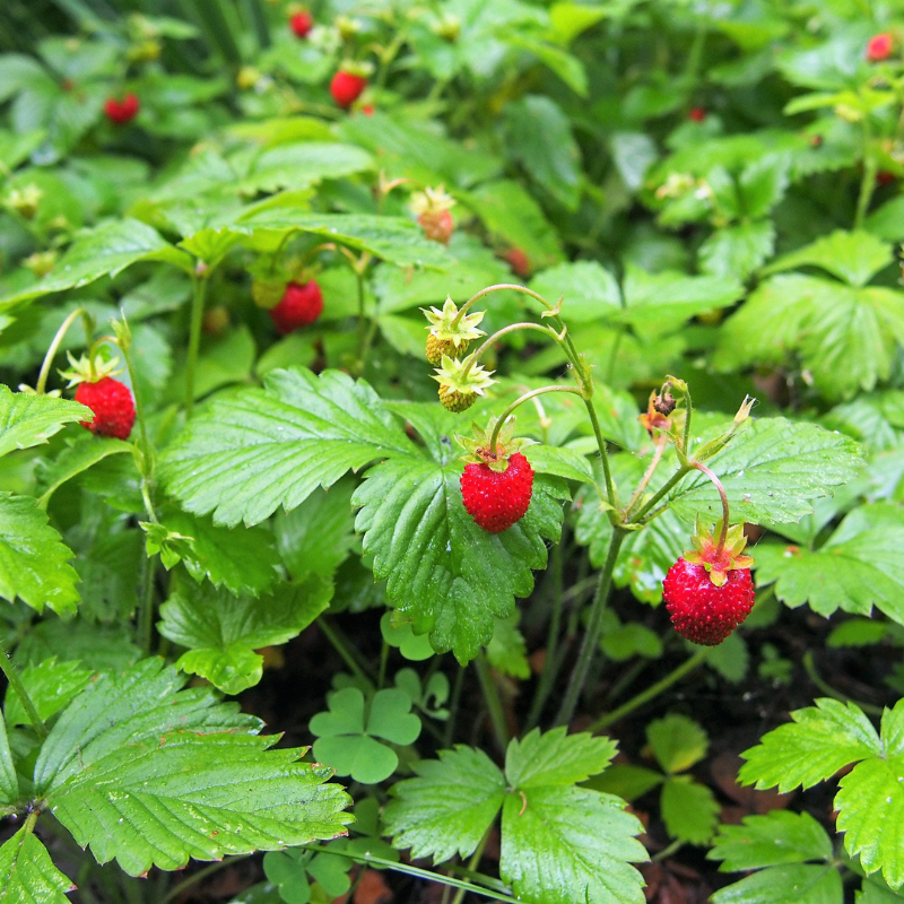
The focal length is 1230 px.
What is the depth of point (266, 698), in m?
0.261
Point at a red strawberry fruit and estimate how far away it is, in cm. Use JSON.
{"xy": [710, 588], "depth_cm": 17.9}
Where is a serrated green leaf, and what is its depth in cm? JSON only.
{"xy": [177, 776], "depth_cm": 18.4}
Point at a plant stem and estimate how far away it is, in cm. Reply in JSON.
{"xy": [590, 631], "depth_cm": 21.2}
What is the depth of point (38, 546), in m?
0.180
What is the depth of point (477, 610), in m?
0.186
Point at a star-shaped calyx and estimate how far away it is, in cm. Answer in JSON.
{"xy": [485, 444], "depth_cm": 18.1}
